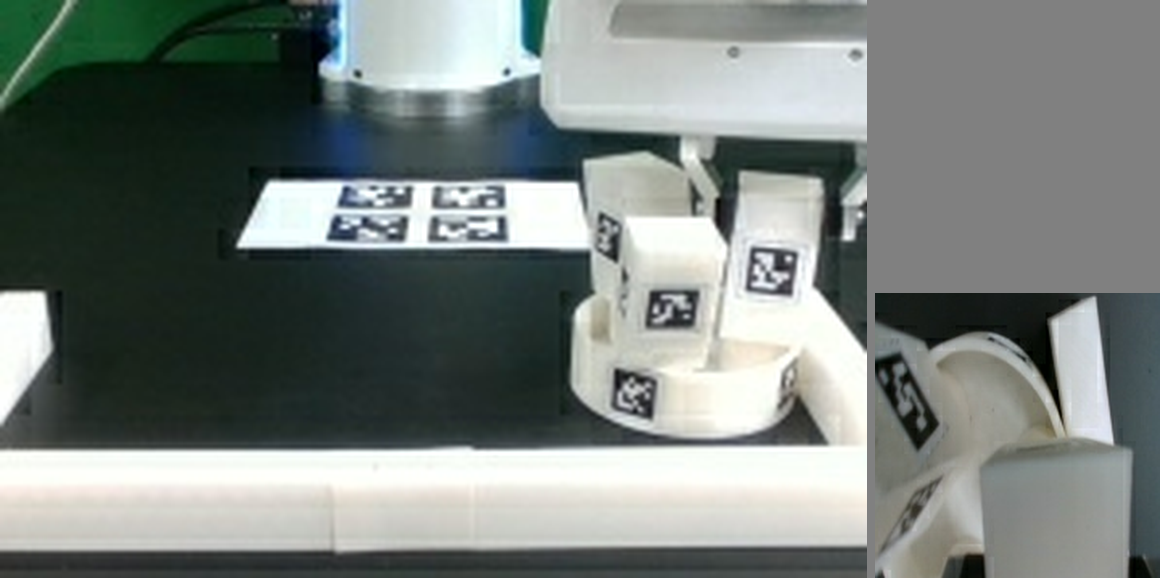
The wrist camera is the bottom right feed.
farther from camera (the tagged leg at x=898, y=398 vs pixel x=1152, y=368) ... pixel x=1152, y=368
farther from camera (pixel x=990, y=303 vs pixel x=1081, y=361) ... pixel x=990, y=303
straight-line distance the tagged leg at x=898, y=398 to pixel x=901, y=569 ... 0.086 m
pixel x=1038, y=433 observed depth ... 0.137 m
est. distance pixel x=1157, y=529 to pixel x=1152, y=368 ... 0.058 m
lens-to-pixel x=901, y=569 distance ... 0.148 m
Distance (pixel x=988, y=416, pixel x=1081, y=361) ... 0.056 m
